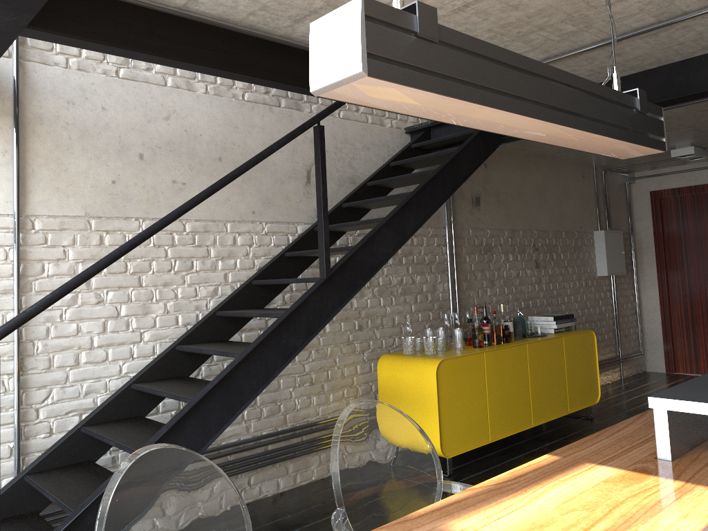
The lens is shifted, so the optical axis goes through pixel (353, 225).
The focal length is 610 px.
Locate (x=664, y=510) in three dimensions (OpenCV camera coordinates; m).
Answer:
(0.76, 0.70, 1.50)

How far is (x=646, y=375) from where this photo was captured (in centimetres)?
732

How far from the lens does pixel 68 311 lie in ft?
10.3

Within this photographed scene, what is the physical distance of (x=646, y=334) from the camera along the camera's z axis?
7.58 metres

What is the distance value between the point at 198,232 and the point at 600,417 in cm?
390

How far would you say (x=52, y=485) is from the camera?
2563 mm

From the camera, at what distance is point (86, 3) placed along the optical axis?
230cm

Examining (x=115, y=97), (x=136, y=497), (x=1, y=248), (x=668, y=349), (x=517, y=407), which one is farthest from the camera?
(x=668, y=349)

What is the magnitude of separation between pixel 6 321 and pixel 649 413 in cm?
292

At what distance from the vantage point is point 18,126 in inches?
119

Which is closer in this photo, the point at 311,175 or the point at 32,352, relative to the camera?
the point at 32,352

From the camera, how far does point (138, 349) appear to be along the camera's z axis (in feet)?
11.0

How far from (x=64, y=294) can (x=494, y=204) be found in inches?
167

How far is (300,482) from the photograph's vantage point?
13.1ft

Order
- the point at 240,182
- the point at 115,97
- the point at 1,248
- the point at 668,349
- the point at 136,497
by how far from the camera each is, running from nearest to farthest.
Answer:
1. the point at 136,497
2. the point at 1,248
3. the point at 115,97
4. the point at 240,182
5. the point at 668,349

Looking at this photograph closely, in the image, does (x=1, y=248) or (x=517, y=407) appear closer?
(x=1, y=248)

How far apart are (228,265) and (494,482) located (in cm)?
239

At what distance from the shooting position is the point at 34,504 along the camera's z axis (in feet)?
9.01

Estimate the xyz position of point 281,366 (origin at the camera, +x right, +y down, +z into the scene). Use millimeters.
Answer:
(-340, 663, 2876)

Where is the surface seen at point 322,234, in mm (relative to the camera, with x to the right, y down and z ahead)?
(-160, 46, 3105)

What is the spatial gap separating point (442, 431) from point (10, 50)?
333 centimetres

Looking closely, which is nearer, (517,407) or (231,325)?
(231,325)

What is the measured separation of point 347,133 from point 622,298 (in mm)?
4557
